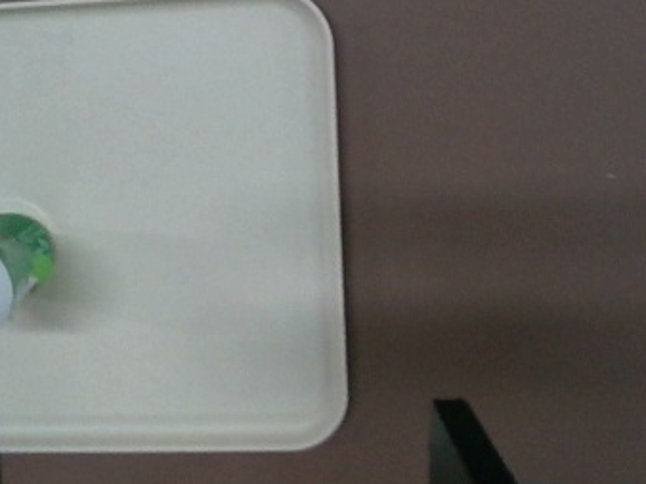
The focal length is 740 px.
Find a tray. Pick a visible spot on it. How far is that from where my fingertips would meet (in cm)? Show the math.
Where the fingertips would meet: at (216, 405), depth ≈ 15.5 cm
Tray: at (180, 132), depth ≈ 42.1 cm
Ahead = object depth - fingertip depth = 42.1 - 15.5 = 26.6 cm
Right of the fingertips ≈ -3.7 cm
Down from the fingertips ≈ -6.4 cm
Distance = √(ahead² + right² + down²) = √(26.6² + (-3.7)² + (-6.4)²) = 27.6 cm
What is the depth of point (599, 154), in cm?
40.6
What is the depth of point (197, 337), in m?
0.436
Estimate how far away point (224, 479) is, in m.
0.449
